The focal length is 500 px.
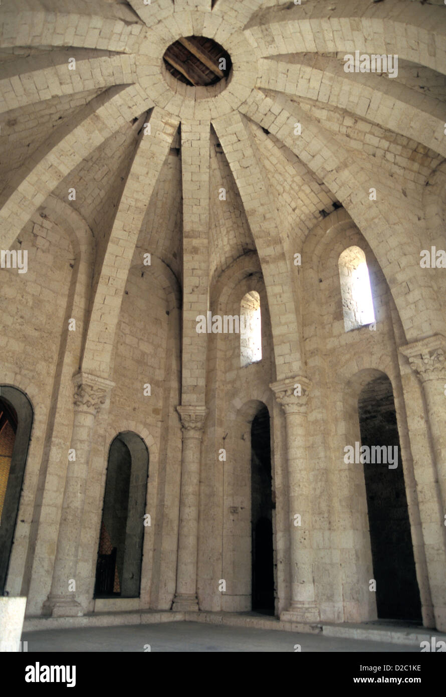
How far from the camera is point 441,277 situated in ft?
34.4

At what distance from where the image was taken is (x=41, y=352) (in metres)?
11.9

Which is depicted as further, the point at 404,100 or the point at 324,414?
the point at 324,414

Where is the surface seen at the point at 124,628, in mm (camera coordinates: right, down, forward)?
(-1968, 5582, 10086)

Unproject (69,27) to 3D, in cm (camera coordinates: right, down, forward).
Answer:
(-274, -575, 904)

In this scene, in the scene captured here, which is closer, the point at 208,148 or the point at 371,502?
the point at 208,148

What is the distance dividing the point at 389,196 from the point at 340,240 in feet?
7.02

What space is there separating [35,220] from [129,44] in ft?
16.1

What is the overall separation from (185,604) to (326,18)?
494 inches

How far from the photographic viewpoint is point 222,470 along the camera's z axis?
43.3ft

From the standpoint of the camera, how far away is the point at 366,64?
382 inches

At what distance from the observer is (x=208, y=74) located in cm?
1091

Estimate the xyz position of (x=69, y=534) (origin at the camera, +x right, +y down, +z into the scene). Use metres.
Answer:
(-3.25, 3.94, 10.72)

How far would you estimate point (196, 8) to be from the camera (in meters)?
9.22

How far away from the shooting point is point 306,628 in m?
9.59

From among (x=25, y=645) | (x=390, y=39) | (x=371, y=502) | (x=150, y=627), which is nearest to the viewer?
(x=25, y=645)

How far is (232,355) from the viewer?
14.3 m

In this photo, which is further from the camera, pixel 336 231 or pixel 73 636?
pixel 336 231

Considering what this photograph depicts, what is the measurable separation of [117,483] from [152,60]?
41.8 ft

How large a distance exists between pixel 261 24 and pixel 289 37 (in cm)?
57

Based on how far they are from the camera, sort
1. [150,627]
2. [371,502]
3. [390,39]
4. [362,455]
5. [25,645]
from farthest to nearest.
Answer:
[371,502] > [362,455] > [150,627] > [390,39] > [25,645]

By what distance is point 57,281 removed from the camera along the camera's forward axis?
12688 mm

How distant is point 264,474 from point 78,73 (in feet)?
40.7
